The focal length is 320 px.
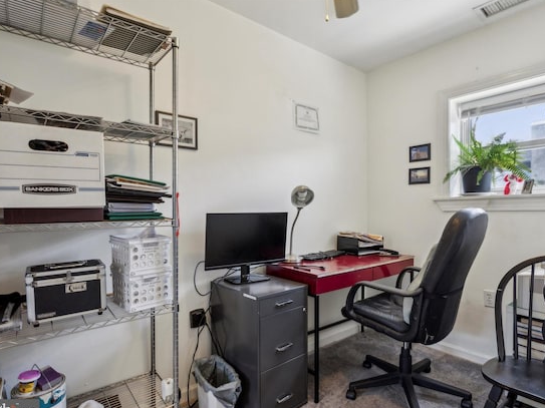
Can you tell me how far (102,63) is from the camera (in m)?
1.73

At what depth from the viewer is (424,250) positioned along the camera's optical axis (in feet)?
8.72

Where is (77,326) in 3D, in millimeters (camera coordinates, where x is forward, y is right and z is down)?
(1318, -776, 491)

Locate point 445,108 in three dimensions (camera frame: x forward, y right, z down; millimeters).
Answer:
(2534, 1414, -779)

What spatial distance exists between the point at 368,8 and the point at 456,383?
8.43 ft

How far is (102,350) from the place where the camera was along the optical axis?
170cm

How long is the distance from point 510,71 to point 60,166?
2773 millimetres

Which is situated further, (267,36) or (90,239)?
(267,36)

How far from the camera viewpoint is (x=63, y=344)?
160 cm

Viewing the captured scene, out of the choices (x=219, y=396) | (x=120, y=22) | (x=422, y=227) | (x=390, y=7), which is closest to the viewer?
(x=120, y=22)

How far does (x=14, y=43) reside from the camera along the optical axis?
1519 millimetres

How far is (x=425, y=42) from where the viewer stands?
8.39 ft

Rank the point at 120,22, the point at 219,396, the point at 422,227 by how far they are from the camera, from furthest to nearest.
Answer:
the point at 422,227 > the point at 219,396 > the point at 120,22

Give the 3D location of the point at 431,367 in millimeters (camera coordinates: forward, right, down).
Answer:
(2245, 1160, 1196)

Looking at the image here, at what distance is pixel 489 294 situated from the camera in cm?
227

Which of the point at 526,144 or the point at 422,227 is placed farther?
the point at 422,227

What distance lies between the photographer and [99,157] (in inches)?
50.3

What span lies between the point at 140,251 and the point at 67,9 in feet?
3.25

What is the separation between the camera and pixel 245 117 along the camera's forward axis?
227cm

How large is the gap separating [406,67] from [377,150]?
30.2 inches

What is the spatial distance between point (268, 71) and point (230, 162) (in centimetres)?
78

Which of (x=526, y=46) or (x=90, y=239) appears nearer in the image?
(x=90, y=239)

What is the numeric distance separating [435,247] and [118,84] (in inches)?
74.1
